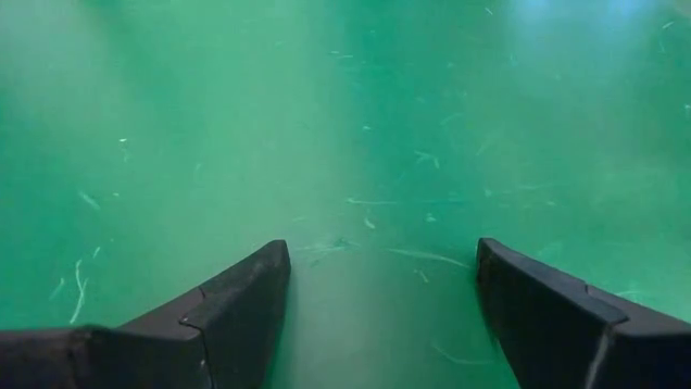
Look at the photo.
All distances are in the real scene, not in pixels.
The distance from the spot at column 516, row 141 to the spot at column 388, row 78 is 6.1cm.
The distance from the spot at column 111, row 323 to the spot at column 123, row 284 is 1.1cm.
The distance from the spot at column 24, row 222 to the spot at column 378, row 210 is 11.9cm.
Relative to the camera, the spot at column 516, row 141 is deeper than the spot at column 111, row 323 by 3.5cm.
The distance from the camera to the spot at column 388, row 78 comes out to 15.7cm.
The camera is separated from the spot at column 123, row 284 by 10.5cm.
